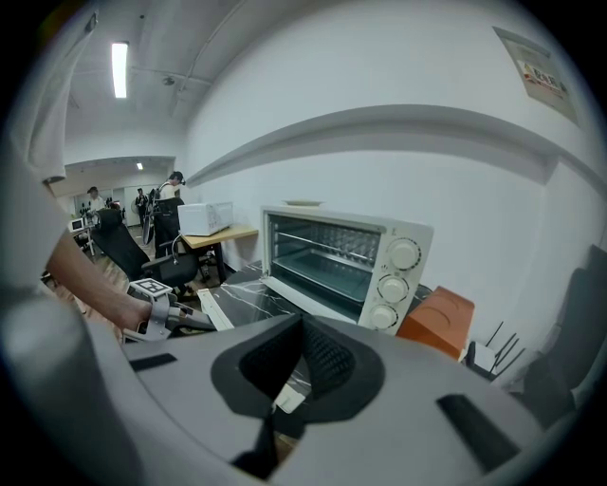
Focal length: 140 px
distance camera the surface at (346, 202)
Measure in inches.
30.8in.

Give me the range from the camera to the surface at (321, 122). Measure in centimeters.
66.8cm.

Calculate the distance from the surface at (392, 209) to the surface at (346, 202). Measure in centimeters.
25.0cm.

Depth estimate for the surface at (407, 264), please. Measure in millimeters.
186mm.

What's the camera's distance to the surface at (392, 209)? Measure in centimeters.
64.7cm.

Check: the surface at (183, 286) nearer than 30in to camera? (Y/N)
N.

